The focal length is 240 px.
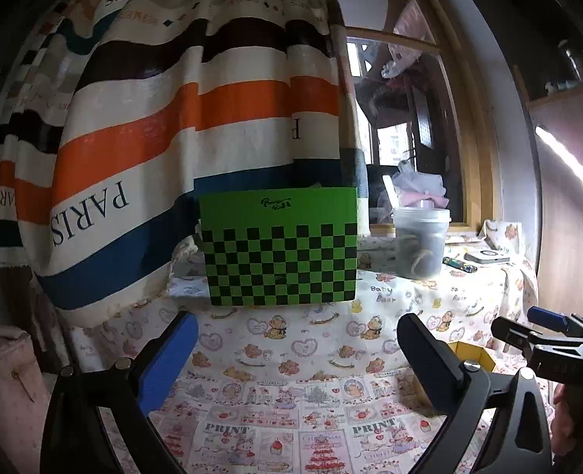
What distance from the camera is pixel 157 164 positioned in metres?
0.271

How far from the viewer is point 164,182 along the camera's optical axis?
276 millimetres

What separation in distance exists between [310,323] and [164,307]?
0.207 m

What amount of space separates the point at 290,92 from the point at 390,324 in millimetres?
385

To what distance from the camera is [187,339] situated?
0.093 meters

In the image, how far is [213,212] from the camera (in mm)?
247

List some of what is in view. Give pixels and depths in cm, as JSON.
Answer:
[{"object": "striped cloth", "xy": [162, 142], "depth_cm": 26.5}, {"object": "green checkered box", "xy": [279, 253], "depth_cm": 25.7}, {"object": "gold box", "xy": [471, 353], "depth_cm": 25.8}]

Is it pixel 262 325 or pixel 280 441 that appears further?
pixel 262 325

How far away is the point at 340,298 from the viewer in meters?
0.269

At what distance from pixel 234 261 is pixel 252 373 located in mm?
182

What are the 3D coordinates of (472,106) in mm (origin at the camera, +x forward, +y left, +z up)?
(393, -450, 334)

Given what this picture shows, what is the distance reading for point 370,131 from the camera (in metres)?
1.367

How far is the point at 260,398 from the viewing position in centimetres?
26.5

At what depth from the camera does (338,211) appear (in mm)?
250

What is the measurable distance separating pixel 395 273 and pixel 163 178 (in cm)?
36.9

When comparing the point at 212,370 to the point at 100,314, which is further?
the point at 212,370

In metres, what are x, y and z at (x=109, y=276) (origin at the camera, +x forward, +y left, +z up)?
(0.241, 0.240, -0.050)

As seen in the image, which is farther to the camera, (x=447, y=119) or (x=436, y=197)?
(x=447, y=119)
